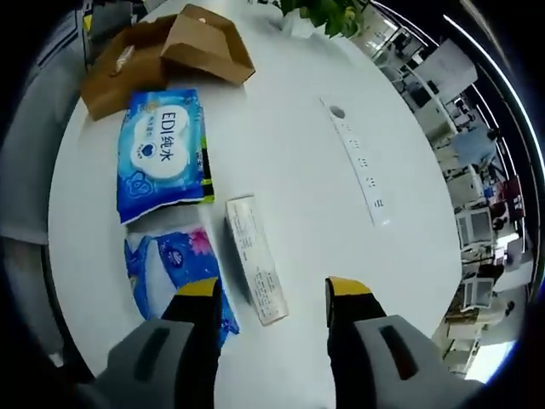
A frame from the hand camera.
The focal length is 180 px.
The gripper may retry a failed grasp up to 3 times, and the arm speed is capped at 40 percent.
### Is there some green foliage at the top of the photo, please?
Yes, there is.

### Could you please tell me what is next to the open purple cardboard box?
The cardboard box is brown, not purple; a blue pack is next to it.

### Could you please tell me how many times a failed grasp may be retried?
A failed grasp may be retried up to 3 times.

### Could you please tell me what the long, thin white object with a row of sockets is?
It is a power strip.

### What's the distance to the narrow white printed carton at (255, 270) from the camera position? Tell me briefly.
14.4 cm or so.

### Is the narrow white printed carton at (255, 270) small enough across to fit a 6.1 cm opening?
Yes

